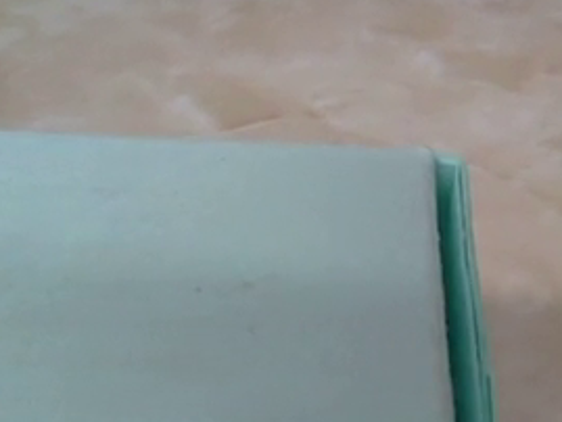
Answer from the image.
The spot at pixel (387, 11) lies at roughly 12.8 in from the camera.
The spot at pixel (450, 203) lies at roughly 3.6 in from the camera.
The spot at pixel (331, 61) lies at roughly 11.8 in from the camera.
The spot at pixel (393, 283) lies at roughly 3.0 in from the camera.
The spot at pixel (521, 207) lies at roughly 9.2 in from the camera.
